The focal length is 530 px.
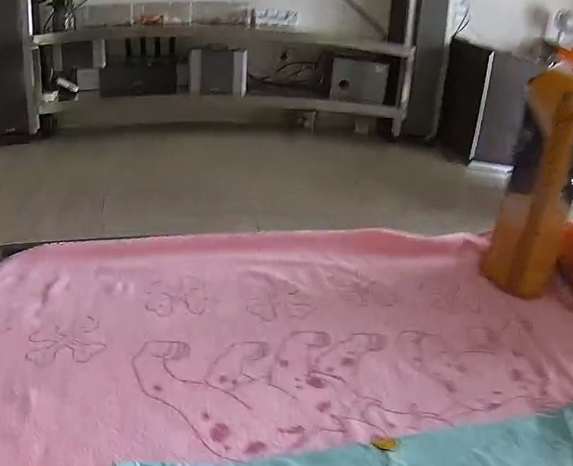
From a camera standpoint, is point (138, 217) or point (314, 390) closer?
point (314, 390)

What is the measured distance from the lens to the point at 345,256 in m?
0.607

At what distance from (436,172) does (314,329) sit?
1.948 m

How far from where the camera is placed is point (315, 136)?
2483mm

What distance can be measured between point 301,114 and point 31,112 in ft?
4.062

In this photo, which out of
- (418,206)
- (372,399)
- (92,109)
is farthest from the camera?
(92,109)

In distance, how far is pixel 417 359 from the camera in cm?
45.5

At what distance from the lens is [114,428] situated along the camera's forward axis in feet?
1.106

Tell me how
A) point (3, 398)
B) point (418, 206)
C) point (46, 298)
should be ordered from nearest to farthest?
point (3, 398) → point (46, 298) → point (418, 206)

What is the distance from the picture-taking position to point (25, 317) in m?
0.439

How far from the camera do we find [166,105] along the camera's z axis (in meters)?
2.281

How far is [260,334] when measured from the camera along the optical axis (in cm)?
45.7

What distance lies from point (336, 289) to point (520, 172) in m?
0.253

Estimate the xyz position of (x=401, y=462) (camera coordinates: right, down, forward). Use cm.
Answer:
(8.4, 15.3, 33.4)

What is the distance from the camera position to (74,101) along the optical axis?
2.113 metres

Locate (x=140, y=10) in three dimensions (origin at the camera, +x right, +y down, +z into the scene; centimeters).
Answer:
(-58.3, -100.8, 211.1)

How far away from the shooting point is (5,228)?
1.416m

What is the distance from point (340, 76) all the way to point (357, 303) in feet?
6.682

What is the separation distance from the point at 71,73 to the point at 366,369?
2.148m

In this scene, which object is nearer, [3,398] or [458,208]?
[3,398]

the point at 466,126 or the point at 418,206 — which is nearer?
the point at 418,206

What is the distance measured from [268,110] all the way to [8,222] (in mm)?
1391

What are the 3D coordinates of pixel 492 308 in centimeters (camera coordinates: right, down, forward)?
(23.2, 7.3, 55.4)
